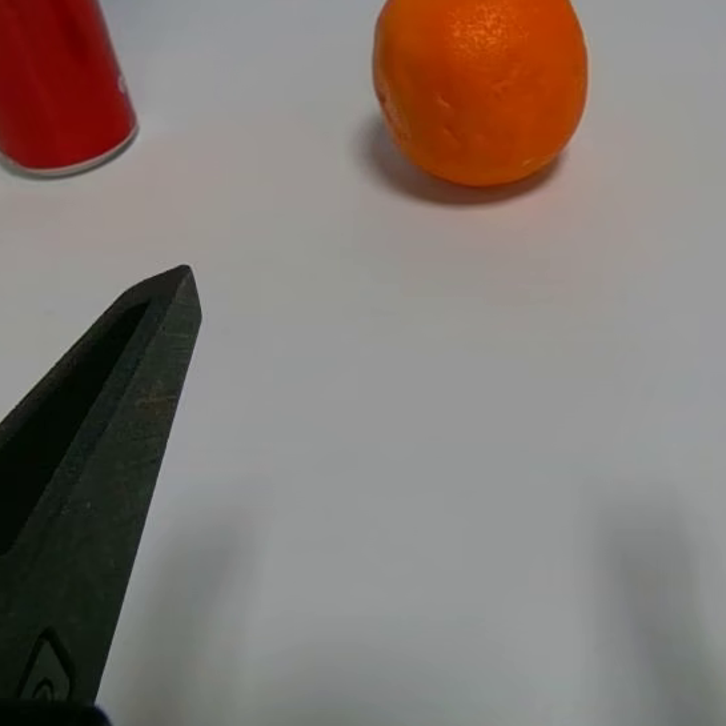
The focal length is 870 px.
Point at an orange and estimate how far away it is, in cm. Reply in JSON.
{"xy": [476, 36], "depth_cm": 26.5}
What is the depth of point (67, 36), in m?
0.308
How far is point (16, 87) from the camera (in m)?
0.309
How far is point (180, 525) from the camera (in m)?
0.218
